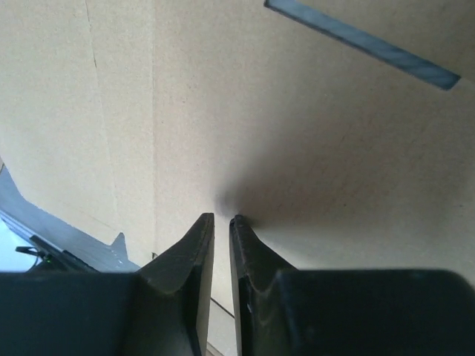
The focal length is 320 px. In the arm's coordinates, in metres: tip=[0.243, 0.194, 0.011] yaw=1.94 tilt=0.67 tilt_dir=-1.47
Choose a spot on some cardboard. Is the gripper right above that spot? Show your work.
Cardboard: pixel (171, 110)
Where the gripper would land: (227, 214)
Error right in the picture ≈ -0.027 m
Error up in the picture ≈ 0.046 m
Picture right, in the arm's axes = (cos(yaw), sin(yaw)) = (cos(1.94), sin(1.94)) = (-0.361, 0.933)
Picture up, in the arm's axes = (-sin(yaw), cos(yaw)) = (-0.933, -0.361)
Move = error right × picture right + error up × picture up = -0.027 × (-0.361, 0.933) + 0.046 × (-0.933, -0.361) = (-0.033, -0.042) m
New position = tip + move = (0.243, 0.194) + (-0.033, -0.042) = (0.210, 0.152) m
Distance to move = √((-0.033)² + (-0.042)²) = 0.053 m
Lined up (within 0.02 m)? 0.053 ≥ 0.02, so no
